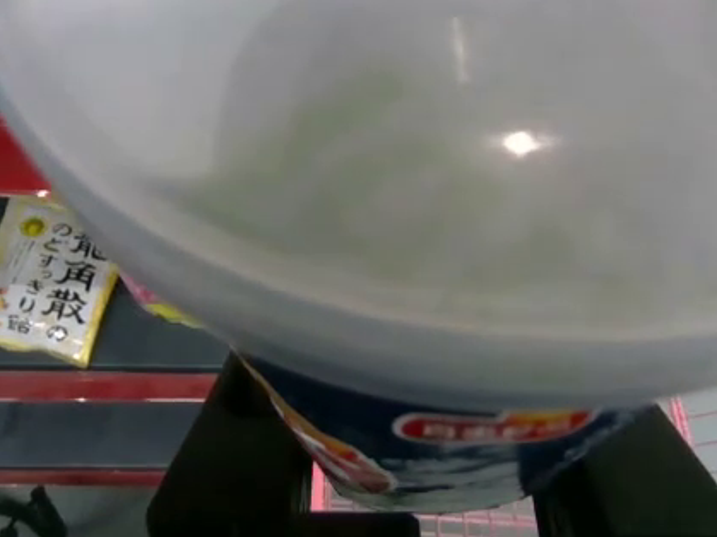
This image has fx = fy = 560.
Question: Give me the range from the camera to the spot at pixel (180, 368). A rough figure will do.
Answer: 62cm

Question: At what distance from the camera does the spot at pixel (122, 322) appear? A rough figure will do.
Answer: 63cm

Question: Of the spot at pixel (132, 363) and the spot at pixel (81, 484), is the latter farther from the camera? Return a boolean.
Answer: true

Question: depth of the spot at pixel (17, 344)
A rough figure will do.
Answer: 59cm

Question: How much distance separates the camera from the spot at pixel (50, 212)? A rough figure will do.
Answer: 65cm

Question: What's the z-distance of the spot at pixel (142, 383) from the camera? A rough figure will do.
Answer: 62cm

